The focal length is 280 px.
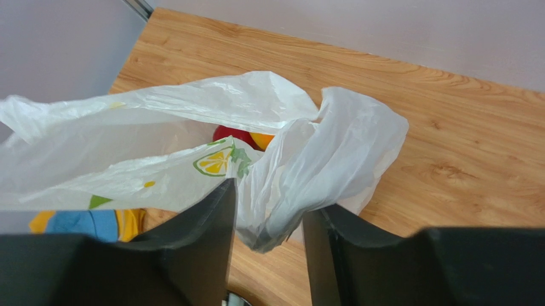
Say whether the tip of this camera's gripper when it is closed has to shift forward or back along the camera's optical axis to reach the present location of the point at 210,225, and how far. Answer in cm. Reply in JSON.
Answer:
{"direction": "back", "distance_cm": 6.6}

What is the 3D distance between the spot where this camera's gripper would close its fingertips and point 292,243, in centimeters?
32.1

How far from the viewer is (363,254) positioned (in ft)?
0.146

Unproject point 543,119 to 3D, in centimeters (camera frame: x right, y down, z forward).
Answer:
(37.0, -4.4, 36.7)

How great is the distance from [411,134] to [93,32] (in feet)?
2.444

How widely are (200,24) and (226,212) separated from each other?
63.5 centimetres

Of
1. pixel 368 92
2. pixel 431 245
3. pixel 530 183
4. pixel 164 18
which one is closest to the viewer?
pixel 431 245

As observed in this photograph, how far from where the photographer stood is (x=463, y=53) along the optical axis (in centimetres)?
37.8

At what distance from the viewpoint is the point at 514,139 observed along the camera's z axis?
1.223ft

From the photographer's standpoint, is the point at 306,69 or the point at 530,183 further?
the point at 306,69

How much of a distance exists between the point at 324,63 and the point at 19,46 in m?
0.627

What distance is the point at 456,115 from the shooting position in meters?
0.404

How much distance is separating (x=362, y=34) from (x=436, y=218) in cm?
30.1

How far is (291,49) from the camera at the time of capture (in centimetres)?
53.3

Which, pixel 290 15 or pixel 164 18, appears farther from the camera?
pixel 164 18

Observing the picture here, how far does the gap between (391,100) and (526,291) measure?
1.501ft

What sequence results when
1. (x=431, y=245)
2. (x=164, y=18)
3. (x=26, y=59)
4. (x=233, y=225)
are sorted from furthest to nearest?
1. (x=164, y=18)
2. (x=26, y=59)
3. (x=233, y=225)
4. (x=431, y=245)

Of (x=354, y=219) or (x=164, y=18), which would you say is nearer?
(x=354, y=219)

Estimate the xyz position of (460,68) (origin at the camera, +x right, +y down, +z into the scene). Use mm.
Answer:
(286, -125, 405)

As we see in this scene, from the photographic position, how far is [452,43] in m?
0.371

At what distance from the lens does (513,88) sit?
38.8cm

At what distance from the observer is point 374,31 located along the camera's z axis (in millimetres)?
420

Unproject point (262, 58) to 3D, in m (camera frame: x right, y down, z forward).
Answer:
(-0.014, -0.188, 0.551)

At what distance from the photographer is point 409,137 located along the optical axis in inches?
16.50

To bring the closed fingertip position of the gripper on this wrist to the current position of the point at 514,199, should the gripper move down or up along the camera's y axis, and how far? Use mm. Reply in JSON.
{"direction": "down", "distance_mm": 45}

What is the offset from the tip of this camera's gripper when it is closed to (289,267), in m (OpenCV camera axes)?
(0.033, 0.166, 0.283)
